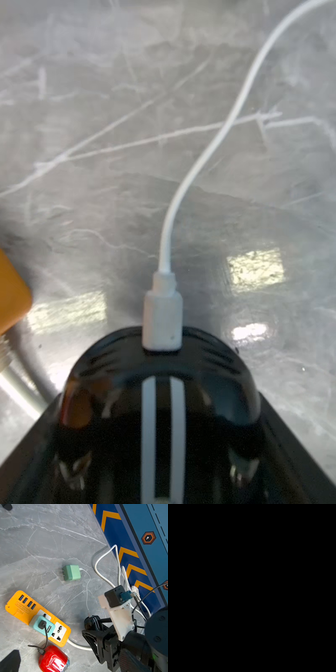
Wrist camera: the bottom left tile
How far is the orange strip at pixel [22, 605] in front of your fingers, counting only the gripper's forward direction? Give it in inches.
That'd be 5.4 in.
The red shaver at pixel [53, 662] relative to the end effector axis, up/down, as seen from the wrist camera? Give it in inches.
Looks like 6.0 in down.
distance left right from fingers to the green charger at pixel [71, 572]? Give it in inches.
Around 0.1 in right.
Range to the teal adapter at pixel [42, 627]? Give it in inches.
I'd estimate 7.4 in.
am i left of the teal adapter at pixel [42, 627]
Yes or no?
No.
what sideways move puts the gripper in line with the red shaver at pixel [53, 662]? Give it in inches.
Should be 1.6 in left.
